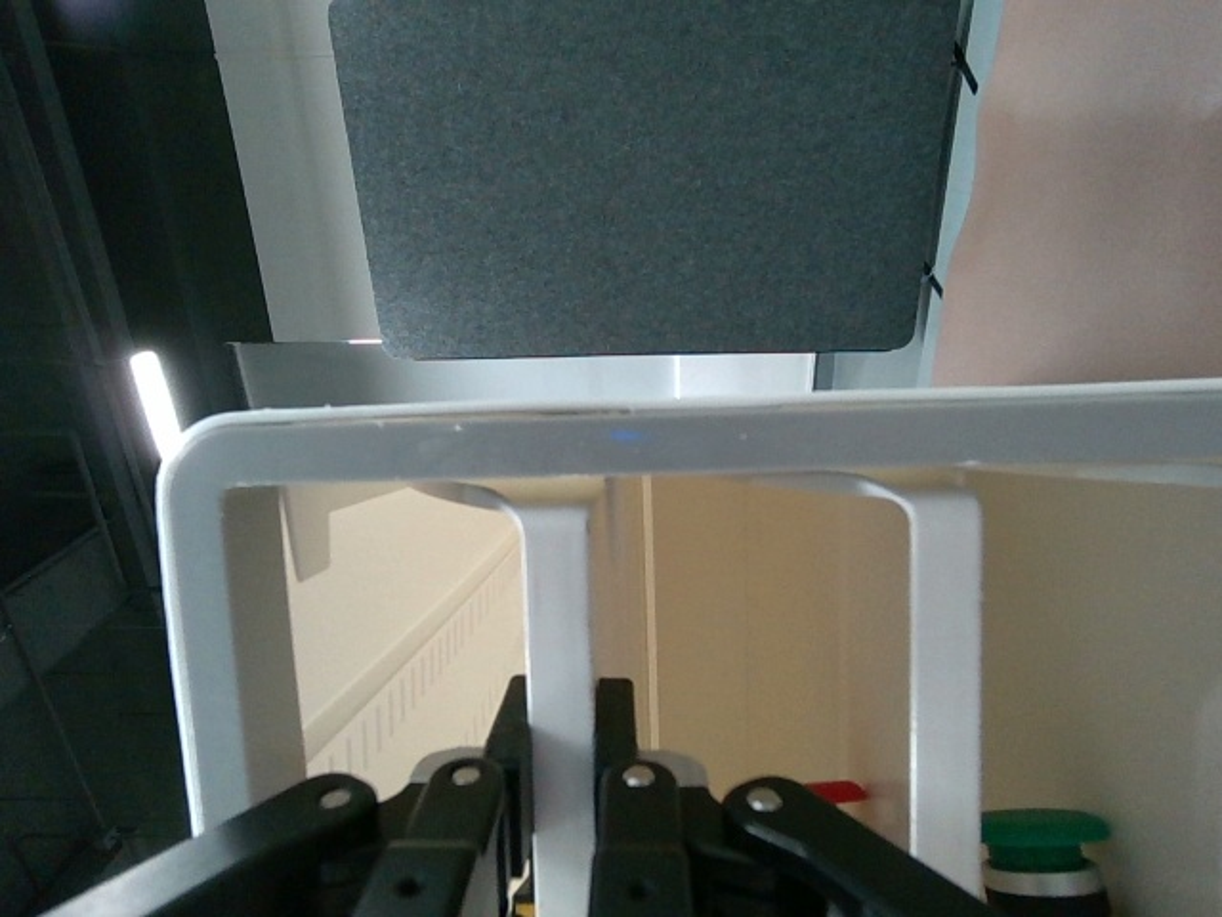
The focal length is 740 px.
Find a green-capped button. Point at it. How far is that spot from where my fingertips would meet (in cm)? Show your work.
Where the fingertips would meet: pixel (570, 746), depth ≈ 16.4 cm
Green-capped button: pixel (1028, 839), depth ≈ 19.6 cm
Forward = object depth - fingertip depth = 19.6 - 16.4 = 3.2 cm
Right of the fingertips ≈ 12.0 cm
Down from the fingertips ≈ 3.7 cm
Distance = √(forward² + right² + down²) = √(3.2² + 12.0² + 3.7²) = 13.0 cm
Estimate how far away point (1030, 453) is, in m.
0.121
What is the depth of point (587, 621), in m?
0.133
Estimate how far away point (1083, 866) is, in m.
0.192
